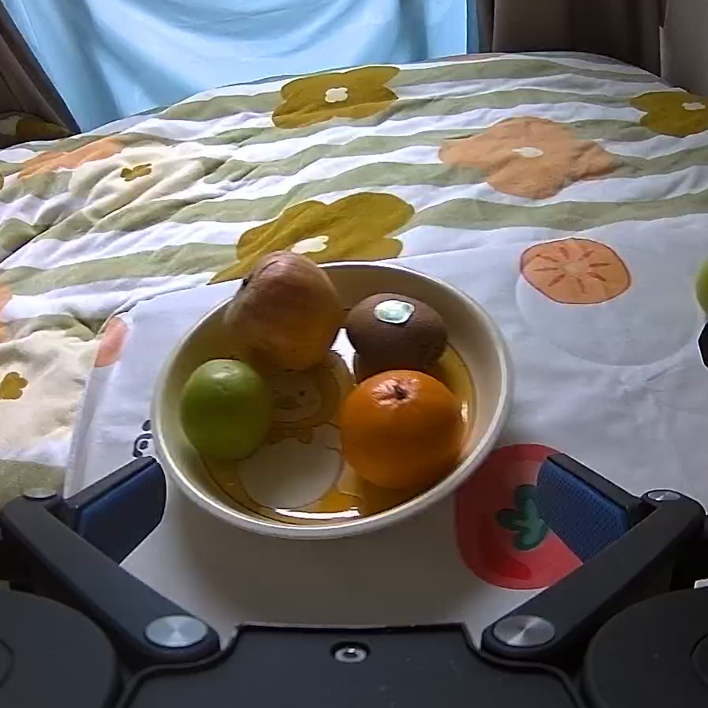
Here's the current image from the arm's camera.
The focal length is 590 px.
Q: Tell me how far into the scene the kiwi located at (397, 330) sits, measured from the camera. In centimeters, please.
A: Estimated at 32 cm.
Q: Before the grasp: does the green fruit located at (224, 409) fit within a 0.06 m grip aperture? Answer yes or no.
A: yes
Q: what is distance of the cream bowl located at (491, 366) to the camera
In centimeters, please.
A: 31 cm or so.
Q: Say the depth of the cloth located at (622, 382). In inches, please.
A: 13 in, roughly.
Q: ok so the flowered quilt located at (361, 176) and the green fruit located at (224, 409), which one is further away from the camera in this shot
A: The farther one is the flowered quilt.
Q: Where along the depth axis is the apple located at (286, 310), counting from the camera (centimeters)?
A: 31 cm, roughly.
